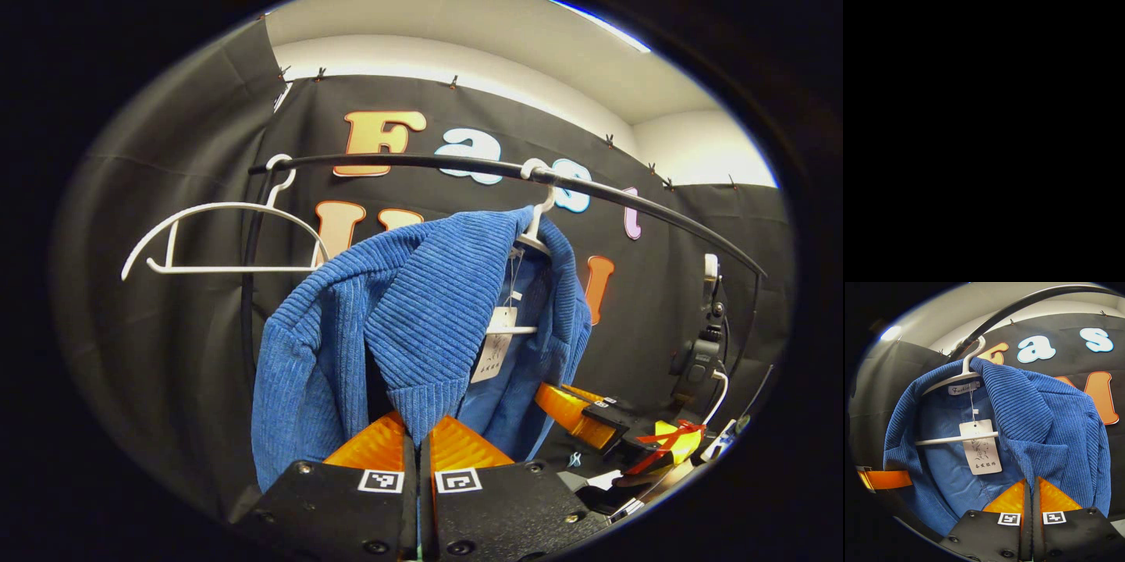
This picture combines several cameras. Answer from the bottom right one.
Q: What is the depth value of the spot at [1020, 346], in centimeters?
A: Approximately 66.6 centimeters.
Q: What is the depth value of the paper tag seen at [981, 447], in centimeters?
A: Approximately 19.4 centimeters.
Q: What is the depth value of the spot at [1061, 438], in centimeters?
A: Approximately 14.5 centimeters.
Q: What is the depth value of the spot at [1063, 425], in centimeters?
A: Approximately 14.8 centimeters.
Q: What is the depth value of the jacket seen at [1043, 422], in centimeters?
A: Approximately 14.3 centimeters.
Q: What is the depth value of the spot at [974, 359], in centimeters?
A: Approximately 18.2 centimeters.
